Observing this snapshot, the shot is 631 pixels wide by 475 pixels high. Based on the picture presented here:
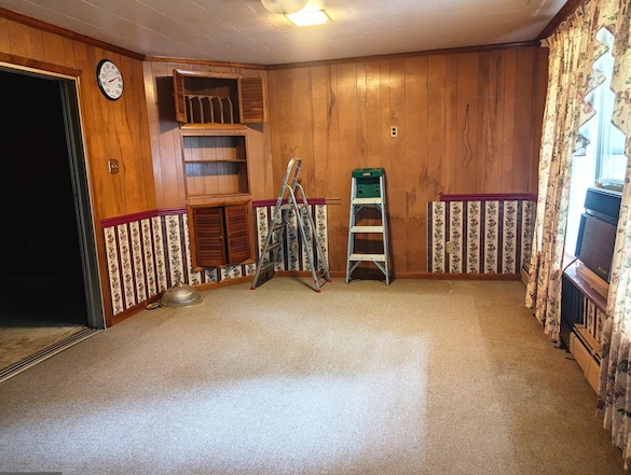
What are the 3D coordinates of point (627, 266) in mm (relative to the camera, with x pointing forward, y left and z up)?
(1854, -1277, -119)

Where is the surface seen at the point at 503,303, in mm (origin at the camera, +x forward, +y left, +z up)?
(3908, -1615, -566)

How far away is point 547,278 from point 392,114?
7.51ft

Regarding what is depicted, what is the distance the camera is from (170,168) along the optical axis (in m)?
4.48

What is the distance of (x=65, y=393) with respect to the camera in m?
2.69

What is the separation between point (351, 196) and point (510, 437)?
10.1 ft

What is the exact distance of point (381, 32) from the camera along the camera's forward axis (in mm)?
3762

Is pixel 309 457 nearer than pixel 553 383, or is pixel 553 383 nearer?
pixel 309 457

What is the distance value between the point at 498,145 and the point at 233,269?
2.98 meters

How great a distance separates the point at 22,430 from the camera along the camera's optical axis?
2328 millimetres

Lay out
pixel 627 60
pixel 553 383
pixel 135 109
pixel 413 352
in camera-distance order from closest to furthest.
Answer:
pixel 627 60 < pixel 553 383 < pixel 413 352 < pixel 135 109

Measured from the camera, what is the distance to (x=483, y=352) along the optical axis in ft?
9.68

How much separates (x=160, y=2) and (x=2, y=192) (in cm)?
411

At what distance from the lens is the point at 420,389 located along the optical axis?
8.34 feet

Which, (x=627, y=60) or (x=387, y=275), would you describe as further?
(x=387, y=275)

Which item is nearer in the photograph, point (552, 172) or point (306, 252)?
point (552, 172)

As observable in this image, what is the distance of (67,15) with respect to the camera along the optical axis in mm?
3066

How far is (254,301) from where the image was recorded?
14.1 feet

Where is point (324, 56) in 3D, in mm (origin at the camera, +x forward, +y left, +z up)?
(4529, -86, 1791)

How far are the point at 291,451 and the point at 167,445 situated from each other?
594 millimetres

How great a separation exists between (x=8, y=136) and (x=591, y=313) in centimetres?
625

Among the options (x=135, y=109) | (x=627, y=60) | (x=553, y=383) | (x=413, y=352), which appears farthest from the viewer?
(x=135, y=109)

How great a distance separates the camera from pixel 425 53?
4.45 metres
